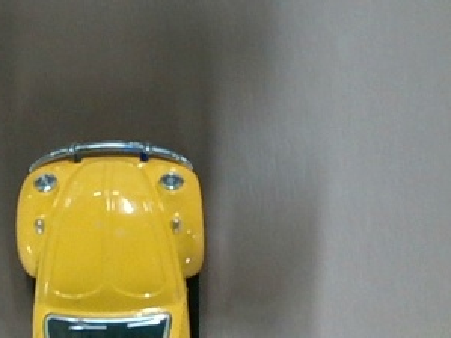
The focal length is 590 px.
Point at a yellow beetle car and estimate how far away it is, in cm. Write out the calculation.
Position in the image: (110, 210)
Edges: (33, 335), (190, 335)
Apparent span = 190 - 33 = 157 px
Real span ~ 3.5 cm
Distance = focal length * real span / apparent span = 590 * 3.5 / 157 = 13.2 cm
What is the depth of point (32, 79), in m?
0.152
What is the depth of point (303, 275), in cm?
16.1
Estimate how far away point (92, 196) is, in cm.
13.0
